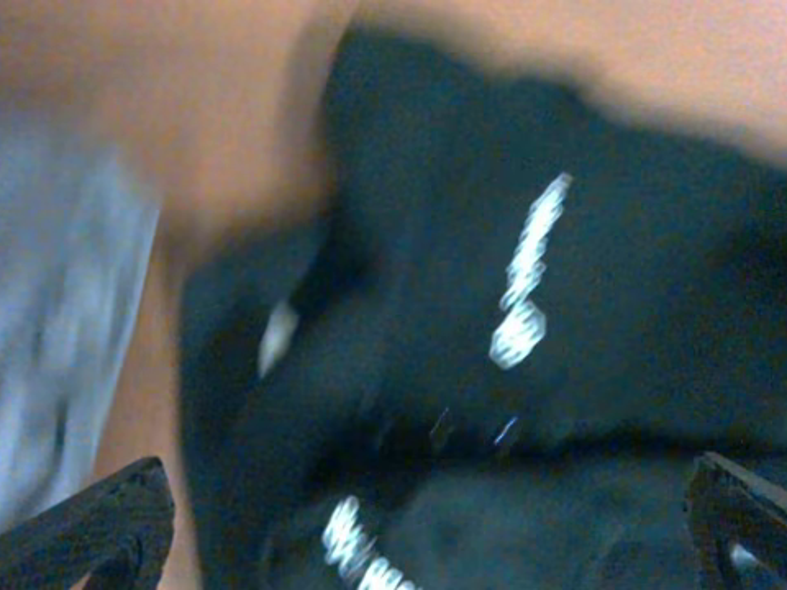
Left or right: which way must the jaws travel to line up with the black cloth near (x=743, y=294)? Right.
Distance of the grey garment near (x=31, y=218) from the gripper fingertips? ~19.1 cm.
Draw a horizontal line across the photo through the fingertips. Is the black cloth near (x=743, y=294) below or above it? Above.
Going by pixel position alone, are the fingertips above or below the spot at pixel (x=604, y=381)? Below.
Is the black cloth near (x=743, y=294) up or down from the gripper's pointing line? Down.
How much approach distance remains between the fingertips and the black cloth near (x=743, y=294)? ~24.8 cm.
